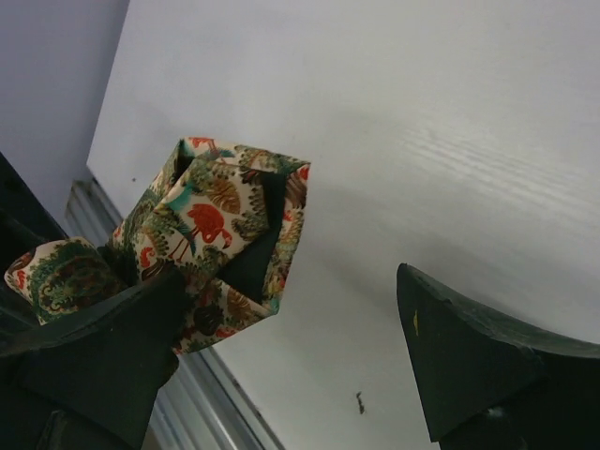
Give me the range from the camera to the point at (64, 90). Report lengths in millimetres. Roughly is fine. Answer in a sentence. That's 552 mm.
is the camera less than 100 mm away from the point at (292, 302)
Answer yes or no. No
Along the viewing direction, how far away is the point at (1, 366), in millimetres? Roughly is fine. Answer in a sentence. I'd say 60 mm.
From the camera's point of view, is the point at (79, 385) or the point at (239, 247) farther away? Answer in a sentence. It's the point at (239, 247).
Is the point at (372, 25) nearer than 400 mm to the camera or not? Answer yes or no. Yes
